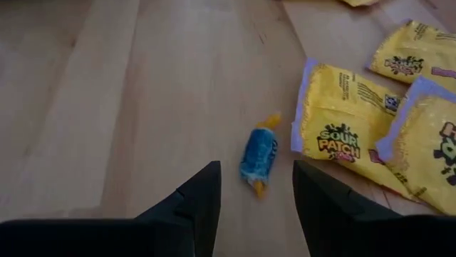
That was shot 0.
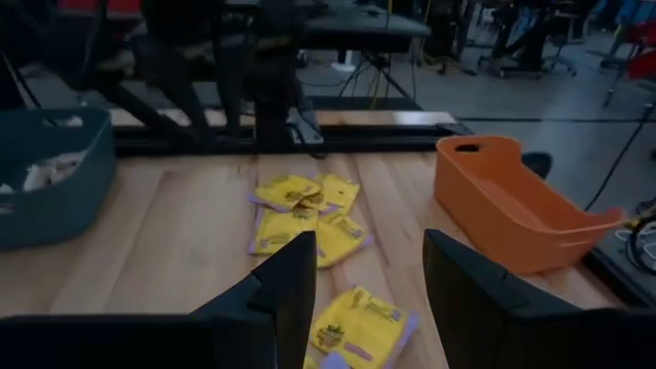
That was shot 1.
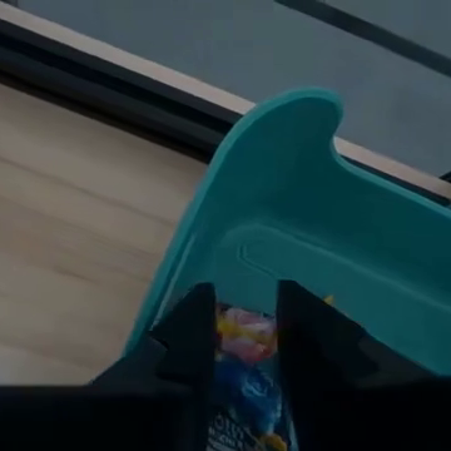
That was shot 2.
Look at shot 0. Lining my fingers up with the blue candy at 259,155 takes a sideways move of 0.005 m right.
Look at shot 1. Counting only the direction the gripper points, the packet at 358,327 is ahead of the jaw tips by 0.137 m.
